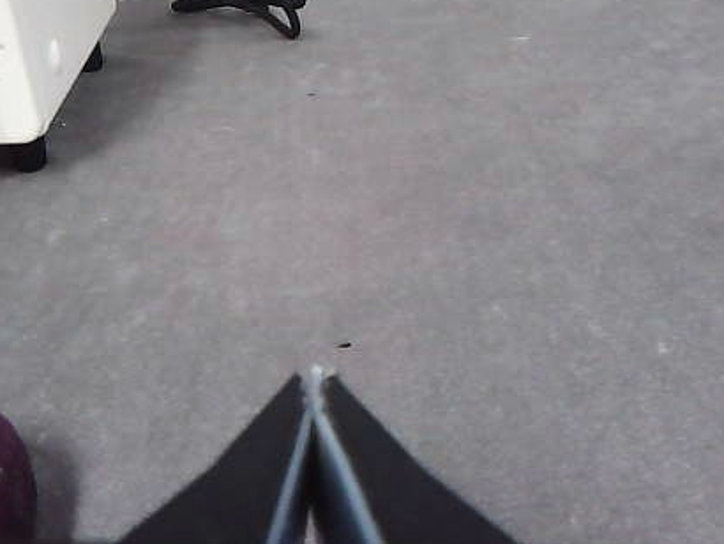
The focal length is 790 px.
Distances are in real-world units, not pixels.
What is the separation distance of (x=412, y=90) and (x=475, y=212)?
0.503ft

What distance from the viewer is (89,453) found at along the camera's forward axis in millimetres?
269

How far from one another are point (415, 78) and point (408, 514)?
1.564ft

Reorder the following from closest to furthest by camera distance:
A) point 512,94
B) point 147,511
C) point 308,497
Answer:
1. point 308,497
2. point 147,511
3. point 512,94

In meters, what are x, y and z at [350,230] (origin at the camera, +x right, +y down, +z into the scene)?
(-0.006, -0.020, 0.383)

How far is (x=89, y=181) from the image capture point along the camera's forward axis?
0.417m

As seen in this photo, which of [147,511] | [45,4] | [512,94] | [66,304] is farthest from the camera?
[512,94]

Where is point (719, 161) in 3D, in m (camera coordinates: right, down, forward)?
(0.193, -0.060, 0.441)

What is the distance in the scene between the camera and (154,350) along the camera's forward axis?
311 millimetres

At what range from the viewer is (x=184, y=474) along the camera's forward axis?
0.263 meters

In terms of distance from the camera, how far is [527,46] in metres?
0.583

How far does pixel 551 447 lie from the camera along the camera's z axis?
10.90 inches

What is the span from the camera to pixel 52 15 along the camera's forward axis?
41.2cm

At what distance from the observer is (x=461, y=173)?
42.9 centimetres

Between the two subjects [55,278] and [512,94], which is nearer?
[55,278]

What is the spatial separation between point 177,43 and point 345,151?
0.214 m

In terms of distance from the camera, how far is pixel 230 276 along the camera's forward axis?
351 mm

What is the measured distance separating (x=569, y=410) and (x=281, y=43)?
39.4 cm

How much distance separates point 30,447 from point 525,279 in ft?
0.691

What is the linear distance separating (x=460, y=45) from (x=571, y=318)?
31.5cm

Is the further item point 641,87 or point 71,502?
point 641,87

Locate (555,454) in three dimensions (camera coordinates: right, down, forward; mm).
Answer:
(65, 61, 275)
